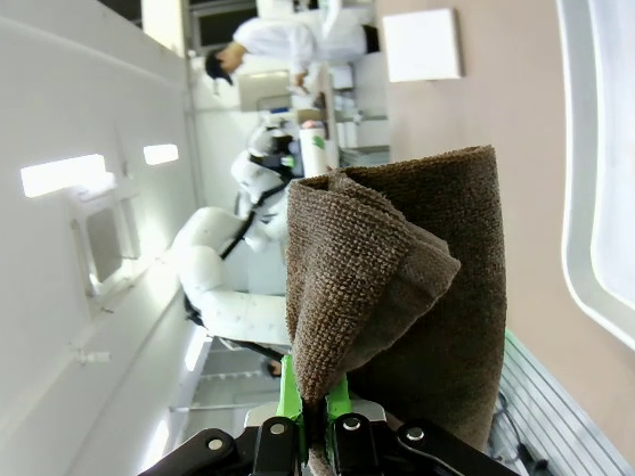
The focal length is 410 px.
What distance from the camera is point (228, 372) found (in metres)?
4.654

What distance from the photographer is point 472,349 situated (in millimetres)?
133

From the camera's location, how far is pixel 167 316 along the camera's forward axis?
4014mm

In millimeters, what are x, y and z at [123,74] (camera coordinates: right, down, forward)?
(-1906, -1652, 3614)

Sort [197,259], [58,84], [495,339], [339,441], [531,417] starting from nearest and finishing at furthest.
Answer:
[339,441], [495,339], [531,417], [197,259], [58,84]

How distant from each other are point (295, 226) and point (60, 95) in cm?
316.6

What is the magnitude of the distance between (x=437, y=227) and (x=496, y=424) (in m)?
0.854

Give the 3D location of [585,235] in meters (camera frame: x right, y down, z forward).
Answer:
(0.234, -0.005, 0.312)

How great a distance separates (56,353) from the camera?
6.850 ft

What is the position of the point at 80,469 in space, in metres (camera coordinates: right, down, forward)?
(-1.448, 1.419, 1.973)

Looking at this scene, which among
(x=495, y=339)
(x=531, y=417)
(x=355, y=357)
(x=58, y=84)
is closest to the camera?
(x=355, y=357)

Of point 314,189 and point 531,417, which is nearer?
point 314,189

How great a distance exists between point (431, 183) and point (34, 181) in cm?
269.3

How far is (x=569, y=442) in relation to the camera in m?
0.524

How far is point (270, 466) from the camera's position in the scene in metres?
0.084

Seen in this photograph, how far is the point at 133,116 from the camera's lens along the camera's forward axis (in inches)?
148.71

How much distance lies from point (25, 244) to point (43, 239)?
0.192m

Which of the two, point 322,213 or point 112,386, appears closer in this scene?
point 322,213

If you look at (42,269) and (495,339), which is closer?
(495,339)

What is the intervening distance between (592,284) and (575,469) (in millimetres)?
415

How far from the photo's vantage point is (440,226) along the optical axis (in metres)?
0.124

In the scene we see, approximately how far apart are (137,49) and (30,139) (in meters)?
2.388

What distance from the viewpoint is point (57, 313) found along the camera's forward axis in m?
2.198
